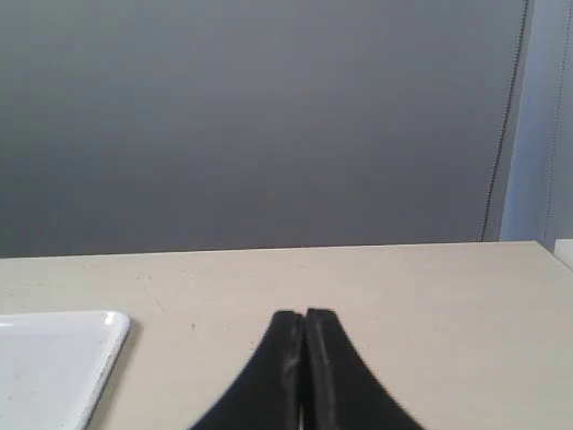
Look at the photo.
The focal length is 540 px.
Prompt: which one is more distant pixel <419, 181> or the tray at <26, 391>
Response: pixel <419, 181>

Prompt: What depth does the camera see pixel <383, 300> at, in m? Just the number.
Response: 0.576

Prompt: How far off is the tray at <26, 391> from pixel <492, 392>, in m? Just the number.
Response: 0.380

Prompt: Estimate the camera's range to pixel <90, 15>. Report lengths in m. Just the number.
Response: 0.820

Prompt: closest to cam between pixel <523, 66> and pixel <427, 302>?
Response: pixel <427, 302>

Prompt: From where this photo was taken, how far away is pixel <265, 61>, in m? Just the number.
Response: 0.869

